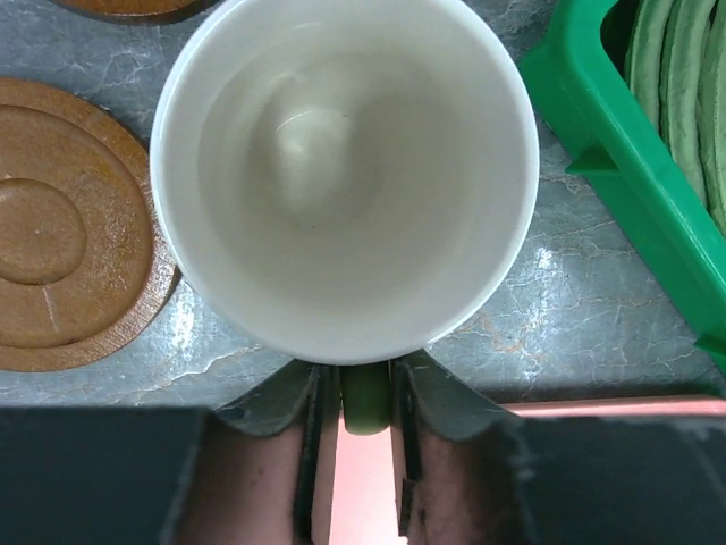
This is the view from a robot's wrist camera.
Length of the straight line joining the brown coaster @ column 56, row 273 and the pale-green mug @ column 346, row 170?
~12.1 centimetres
Which of the surface at column 486, row 327 and the brown coaster @ column 56, row 273 is at the front, depth-wise?
Going with the brown coaster @ column 56, row 273.
Quick sanity check: the pale-green mug @ column 346, row 170 more than 30 centimetres out from the camera?
Nope.
how far away is the surface at column 430, row 162 from the camera in this shot
It's about 13.5 centimetres away.
How much extra depth does the surface at column 674, row 149 have over the surface at column 178, row 248?
7.3 centimetres farther.
Measure the straight-line distance from the surface at column 430, row 162 to the surface at column 178, row 248.
~7.8 centimetres
